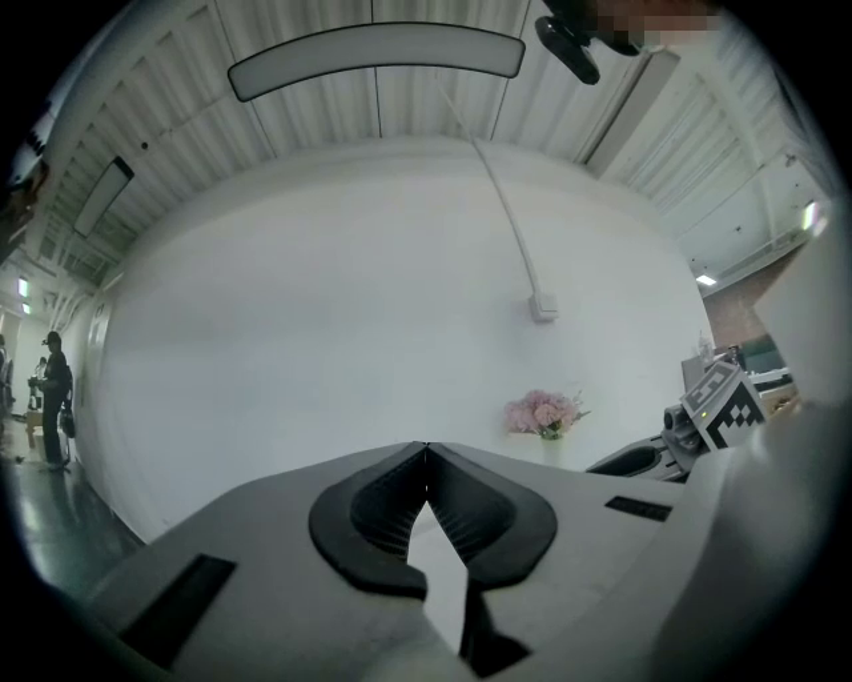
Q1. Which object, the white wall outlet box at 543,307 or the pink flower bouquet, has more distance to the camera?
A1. the white wall outlet box

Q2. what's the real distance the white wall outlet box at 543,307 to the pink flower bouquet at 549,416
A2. 393 mm

